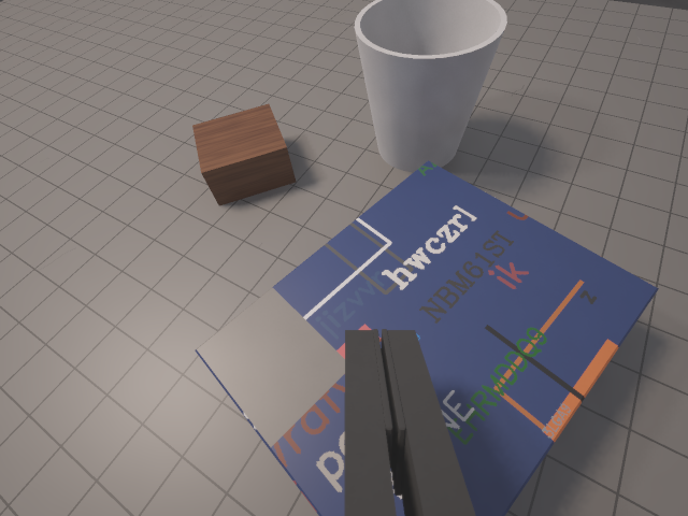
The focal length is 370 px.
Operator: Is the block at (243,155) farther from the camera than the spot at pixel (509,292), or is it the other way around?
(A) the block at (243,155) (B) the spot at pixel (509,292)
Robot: (A) the block at (243,155)
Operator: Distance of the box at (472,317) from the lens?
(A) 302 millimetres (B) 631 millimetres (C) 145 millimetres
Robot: (C) 145 millimetres
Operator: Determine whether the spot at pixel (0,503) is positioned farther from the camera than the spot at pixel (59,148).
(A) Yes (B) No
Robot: (B) No
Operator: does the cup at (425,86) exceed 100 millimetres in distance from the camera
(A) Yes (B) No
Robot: (A) Yes
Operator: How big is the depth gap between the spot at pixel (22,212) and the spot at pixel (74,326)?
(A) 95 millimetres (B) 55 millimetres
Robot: (B) 55 millimetres
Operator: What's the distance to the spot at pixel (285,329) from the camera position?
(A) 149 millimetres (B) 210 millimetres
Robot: (A) 149 millimetres
